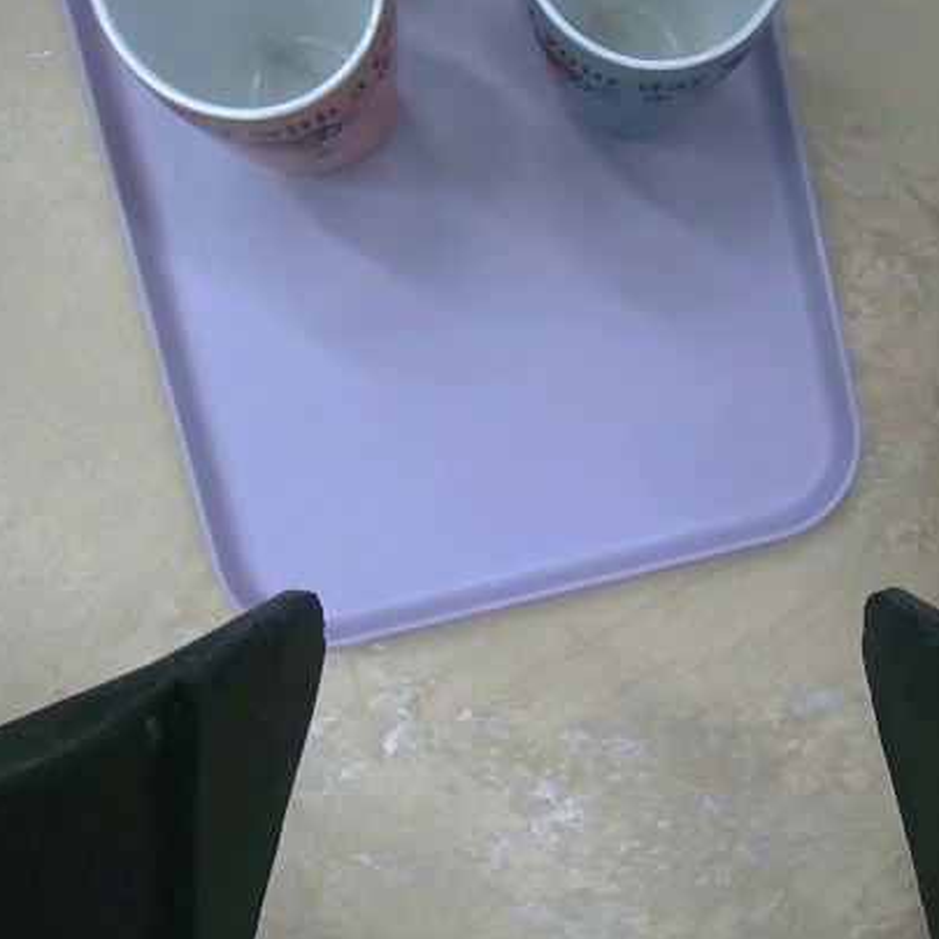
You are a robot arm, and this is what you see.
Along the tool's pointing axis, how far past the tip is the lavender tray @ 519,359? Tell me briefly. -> The approach-axis offset between the TCP and the lavender tray @ 519,359 is 15.3 centimetres.
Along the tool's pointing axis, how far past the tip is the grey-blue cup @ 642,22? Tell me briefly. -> The approach-axis offset between the TCP and the grey-blue cup @ 642,22 is 23.7 centimetres.
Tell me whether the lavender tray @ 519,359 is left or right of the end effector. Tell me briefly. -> Compared with the jaws, the lavender tray @ 519,359 is off to the left.
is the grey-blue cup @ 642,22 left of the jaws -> No.
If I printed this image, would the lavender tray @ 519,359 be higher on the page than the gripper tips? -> Yes.
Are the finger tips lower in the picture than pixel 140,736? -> No.
